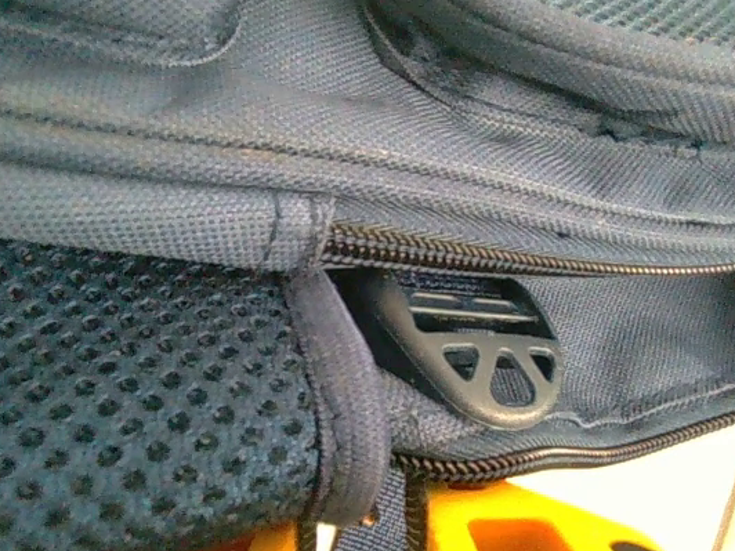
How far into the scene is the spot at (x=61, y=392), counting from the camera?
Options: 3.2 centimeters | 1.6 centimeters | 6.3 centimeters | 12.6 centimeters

6.3 centimeters

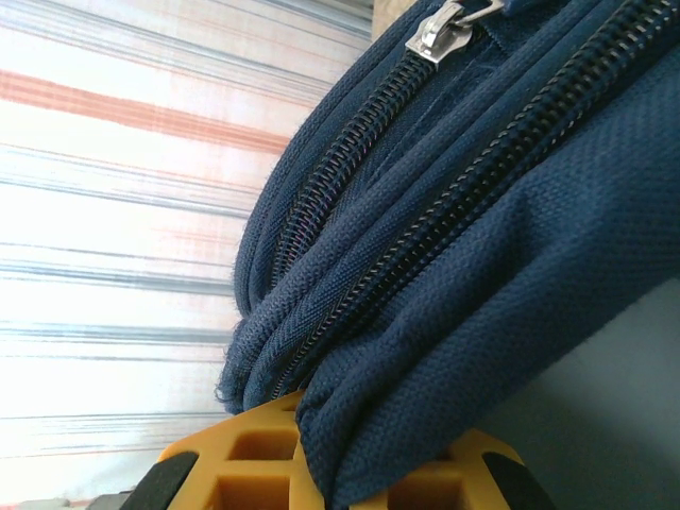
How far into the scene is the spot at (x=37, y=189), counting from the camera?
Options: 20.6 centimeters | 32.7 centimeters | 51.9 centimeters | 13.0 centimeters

51.9 centimeters

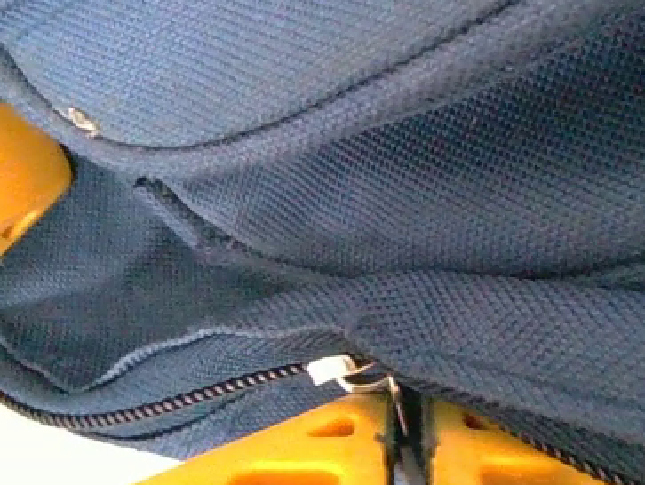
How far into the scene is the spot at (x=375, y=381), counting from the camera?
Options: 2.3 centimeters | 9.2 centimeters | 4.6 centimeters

9.2 centimeters

